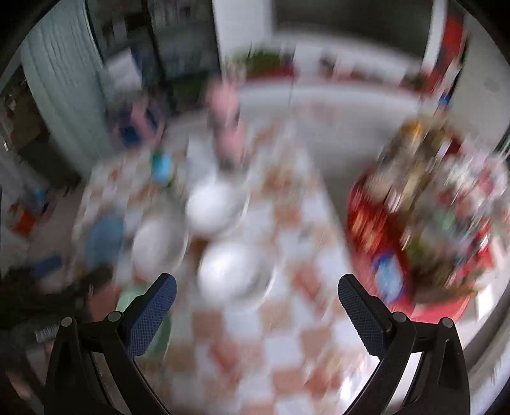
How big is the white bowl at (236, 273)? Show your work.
Actual size ≈ 13.2 cm
Opposite edges: (198, 270), (273, 280)
Size in the image = √((273 − 198)² + (280 − 270)²) = 76 px
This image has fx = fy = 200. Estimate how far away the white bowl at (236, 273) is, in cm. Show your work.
Distance from the camera = focal length × actual size / size in the image = 200 × 13.2 / 76 = 34.7 cm
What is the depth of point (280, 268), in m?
0.36
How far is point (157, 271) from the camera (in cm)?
36.1
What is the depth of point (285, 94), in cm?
147.4
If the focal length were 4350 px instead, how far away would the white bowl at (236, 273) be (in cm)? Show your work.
Distance from the camera = focal length × actual size / size in the image = 4350 × 13.2 / 76 = 755.5 cm
